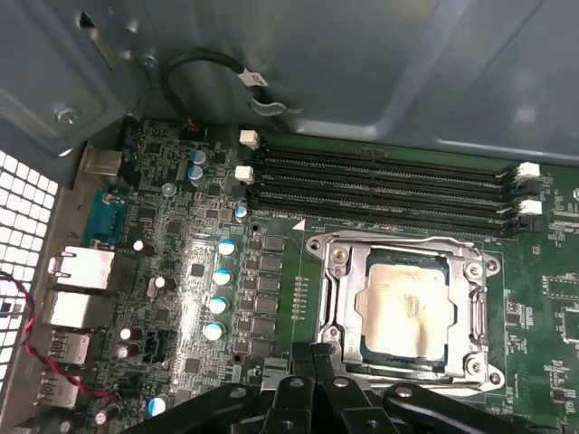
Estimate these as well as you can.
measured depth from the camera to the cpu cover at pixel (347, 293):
177 millimeters.
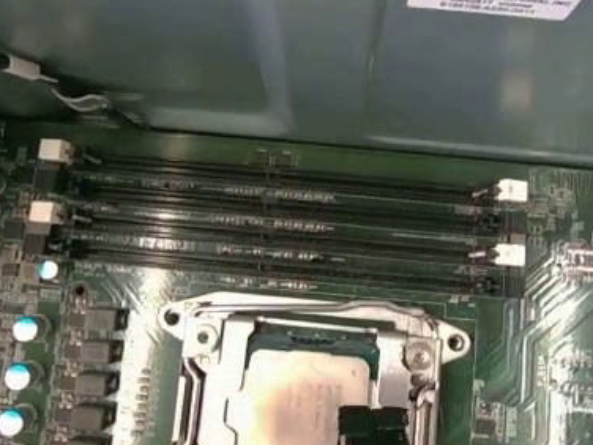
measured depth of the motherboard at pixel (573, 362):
204 millimeters.
